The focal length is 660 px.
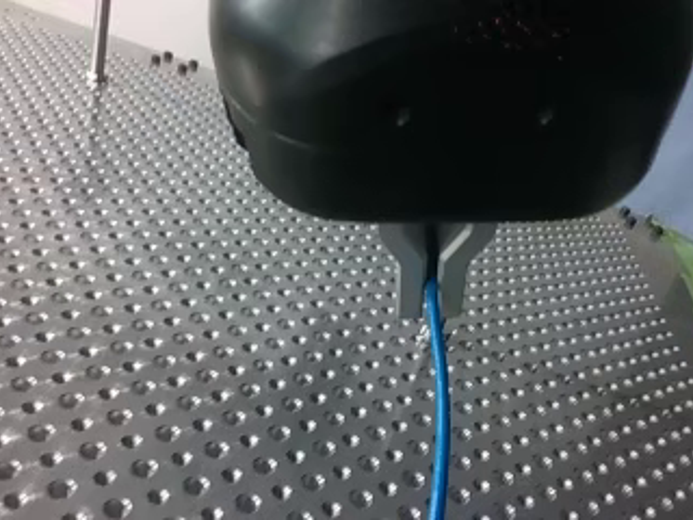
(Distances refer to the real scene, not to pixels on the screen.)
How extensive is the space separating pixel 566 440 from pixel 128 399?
0.687 feet

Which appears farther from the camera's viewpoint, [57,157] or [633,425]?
[57,157]

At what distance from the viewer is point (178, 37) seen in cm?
116.9

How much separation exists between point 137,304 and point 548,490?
0.707ft

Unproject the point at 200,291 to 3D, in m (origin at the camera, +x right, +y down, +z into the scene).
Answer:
(-0.078, 0.017, 0.357)

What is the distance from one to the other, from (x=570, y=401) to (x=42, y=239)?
301 mm

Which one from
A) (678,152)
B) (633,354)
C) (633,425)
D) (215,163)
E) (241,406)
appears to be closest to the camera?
(241,406)

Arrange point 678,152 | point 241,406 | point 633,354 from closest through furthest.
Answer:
point 241,406 → point 633,354 → point 678,152

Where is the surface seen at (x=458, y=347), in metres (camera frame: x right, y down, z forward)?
(0.065, 0.051, 0.377)

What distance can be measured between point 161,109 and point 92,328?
0.331m

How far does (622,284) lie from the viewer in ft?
1.742

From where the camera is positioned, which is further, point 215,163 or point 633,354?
point 215,163

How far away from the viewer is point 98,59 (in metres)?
0.605

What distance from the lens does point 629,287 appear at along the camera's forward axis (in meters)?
0.530

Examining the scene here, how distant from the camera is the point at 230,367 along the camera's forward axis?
1.014 ft

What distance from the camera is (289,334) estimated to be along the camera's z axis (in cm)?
34.4

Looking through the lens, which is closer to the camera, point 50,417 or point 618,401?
point 50,417

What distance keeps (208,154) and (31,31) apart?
29.9 centimetres

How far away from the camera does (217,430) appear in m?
0.271

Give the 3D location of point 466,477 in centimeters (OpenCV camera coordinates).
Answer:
(5.3, 9.5, 28.4)

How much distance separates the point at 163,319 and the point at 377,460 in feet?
0.417

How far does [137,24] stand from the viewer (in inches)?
45.97

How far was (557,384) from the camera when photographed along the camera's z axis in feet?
1.212
